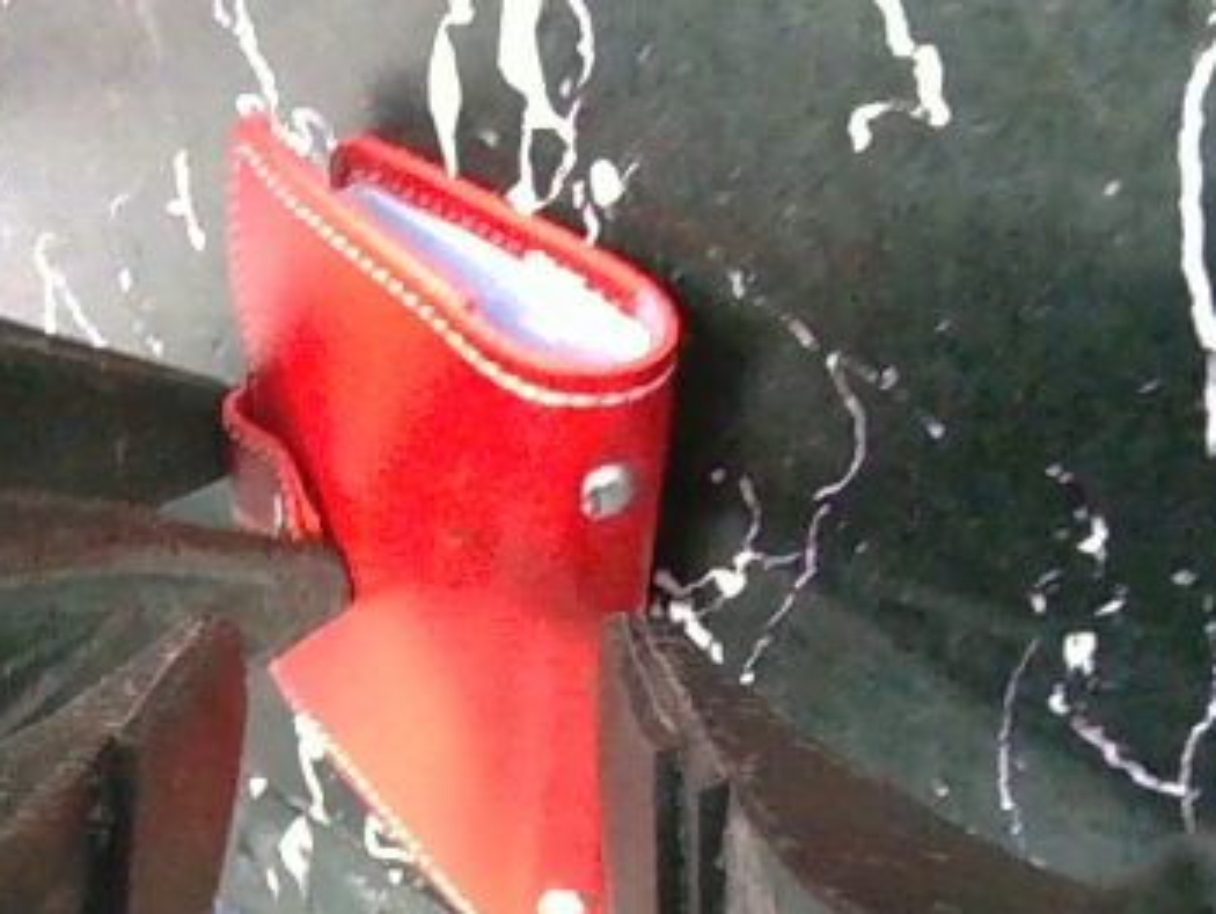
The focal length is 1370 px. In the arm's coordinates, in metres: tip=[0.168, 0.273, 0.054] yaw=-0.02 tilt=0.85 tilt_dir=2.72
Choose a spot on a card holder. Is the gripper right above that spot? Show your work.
Card holder: at (456, 401)
Going straight down, the gripper lands at: (509, 585)
Error right in the image ≈ -0.008 m
Error up in the image ≈ 0.021 m
Image right, in the arm's axes = (cos(yaw), sin(yaw)) = (cos(-0.02), sin(-0.02)) = (1.000, -0.020)
Image up, in the arm's axes = (-sin(yaw), cos(yaw)) = (0.020, 1.000)
Move = error right · image right + error up · image up = -0.008 · (1.000, -0.020) + 0.021 · (0.020, 1.000) = (-0.008, 0.021) m
Target = tip + move = (0.168, 0.273) + (-0.008, 0.021) = (0.160, 0.294) m
Distance to move = √((-0.008)² + 0.021²) = 0.022 m
Lined up (within 0.02 m)? 0.022 ≥ 0.02, so no
